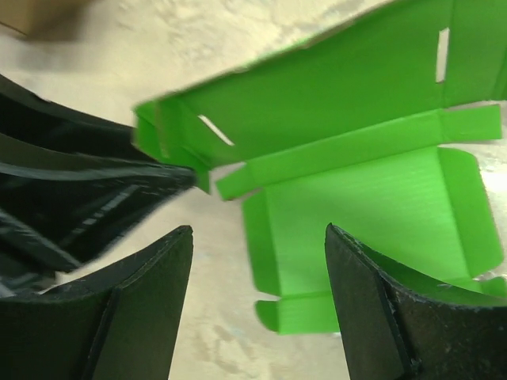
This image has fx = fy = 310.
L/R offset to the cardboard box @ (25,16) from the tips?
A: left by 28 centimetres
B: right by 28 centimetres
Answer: A
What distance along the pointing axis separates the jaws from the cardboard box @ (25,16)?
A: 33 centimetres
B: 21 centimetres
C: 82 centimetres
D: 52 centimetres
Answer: A
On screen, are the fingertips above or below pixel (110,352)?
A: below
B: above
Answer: B
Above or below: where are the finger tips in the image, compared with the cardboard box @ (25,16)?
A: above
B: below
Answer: B
